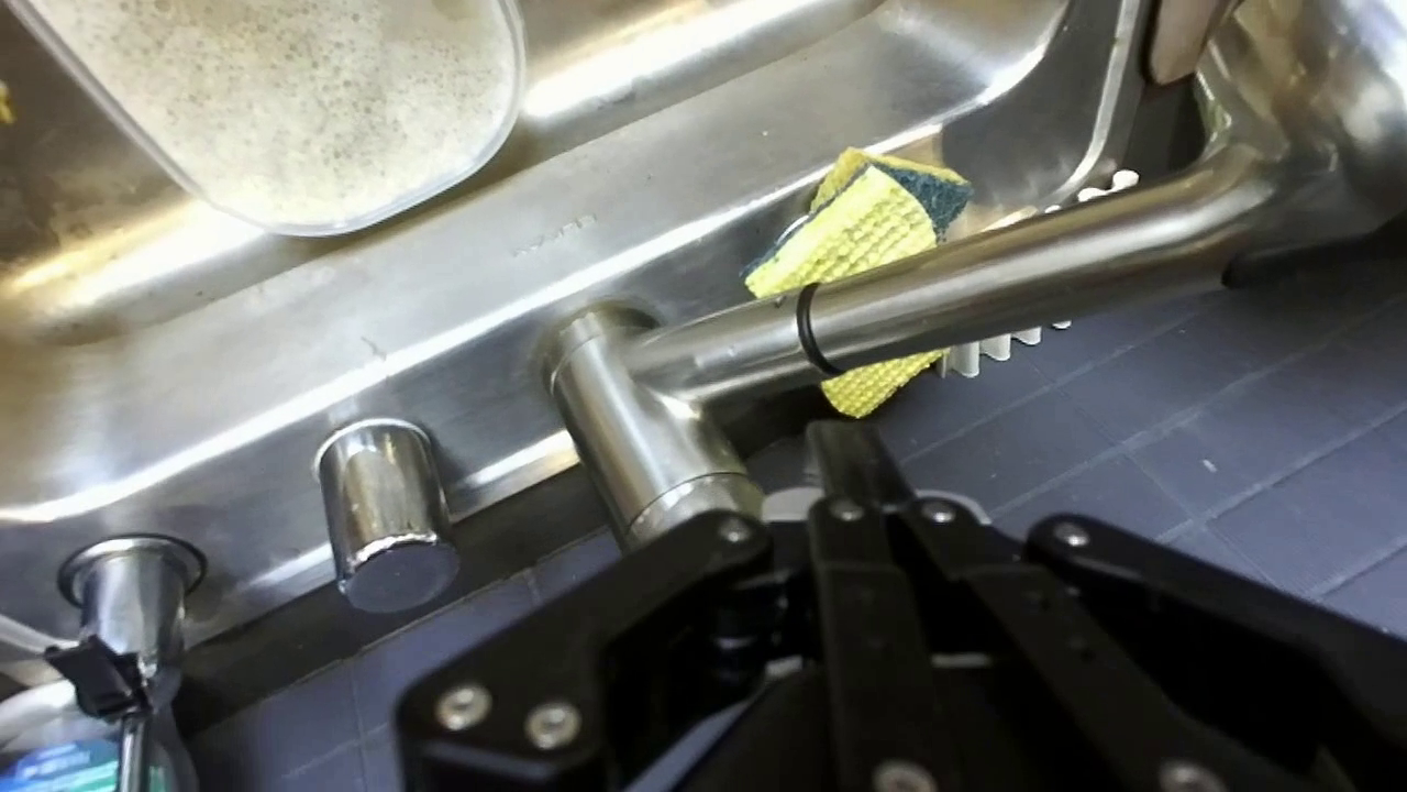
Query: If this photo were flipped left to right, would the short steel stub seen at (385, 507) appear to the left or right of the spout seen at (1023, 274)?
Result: Right
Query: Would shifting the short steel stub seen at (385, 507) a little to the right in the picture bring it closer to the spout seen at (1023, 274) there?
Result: Yes
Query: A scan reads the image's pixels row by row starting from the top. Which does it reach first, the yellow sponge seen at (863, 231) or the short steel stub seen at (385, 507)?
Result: The yellow sponge
